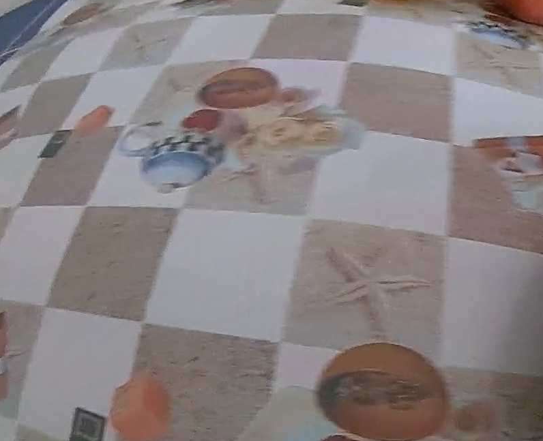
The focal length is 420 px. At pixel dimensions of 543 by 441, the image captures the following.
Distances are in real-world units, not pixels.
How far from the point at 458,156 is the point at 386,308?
0.097m

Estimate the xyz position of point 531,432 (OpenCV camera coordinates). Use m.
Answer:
(0.103, 0.082, 0.128)

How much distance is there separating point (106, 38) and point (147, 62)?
0.081m

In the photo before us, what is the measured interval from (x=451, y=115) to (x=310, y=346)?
15.6 cm

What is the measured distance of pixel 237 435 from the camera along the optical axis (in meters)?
0.150

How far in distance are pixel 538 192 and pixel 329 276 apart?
121 mm

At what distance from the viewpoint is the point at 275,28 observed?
0.296 metres

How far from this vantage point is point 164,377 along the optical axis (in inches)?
6.68

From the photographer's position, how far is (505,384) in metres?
0.141

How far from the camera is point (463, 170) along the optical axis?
203mm

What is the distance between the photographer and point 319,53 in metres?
0.270

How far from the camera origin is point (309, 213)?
0.662 ft

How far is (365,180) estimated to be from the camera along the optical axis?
0.680ft

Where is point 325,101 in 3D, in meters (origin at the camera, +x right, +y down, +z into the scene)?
(0.028, -0.072, 0.244)

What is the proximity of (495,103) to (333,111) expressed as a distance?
0.099 m

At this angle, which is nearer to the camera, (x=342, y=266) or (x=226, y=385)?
(x=226, y=385)

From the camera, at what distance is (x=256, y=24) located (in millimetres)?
303

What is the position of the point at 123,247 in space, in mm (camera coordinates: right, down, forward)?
(-78, 10, 211)

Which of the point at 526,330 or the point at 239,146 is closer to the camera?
the point at 526,330

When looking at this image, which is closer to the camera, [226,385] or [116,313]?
[226,385]

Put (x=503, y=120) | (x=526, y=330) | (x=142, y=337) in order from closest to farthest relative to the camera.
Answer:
(x=526, y=330) < (x=142, y=337) < (x=503, y=120)

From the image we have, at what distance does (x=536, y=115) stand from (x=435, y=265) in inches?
5.25

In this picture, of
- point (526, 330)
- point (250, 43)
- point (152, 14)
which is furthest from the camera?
point (152, 14)
